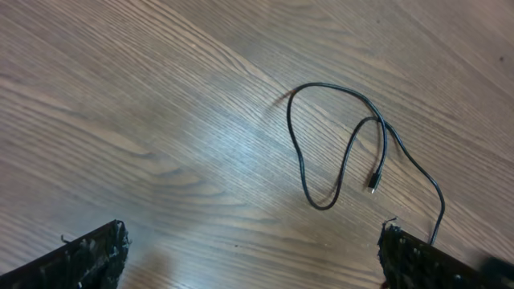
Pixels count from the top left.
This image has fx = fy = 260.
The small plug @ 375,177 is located 336 millimeters from the end effector's fingertips.
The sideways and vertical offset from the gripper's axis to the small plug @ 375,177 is 173 millimeters right and 139 millimeters down.
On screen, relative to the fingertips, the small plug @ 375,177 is higher.
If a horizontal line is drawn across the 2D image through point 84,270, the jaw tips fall above it.
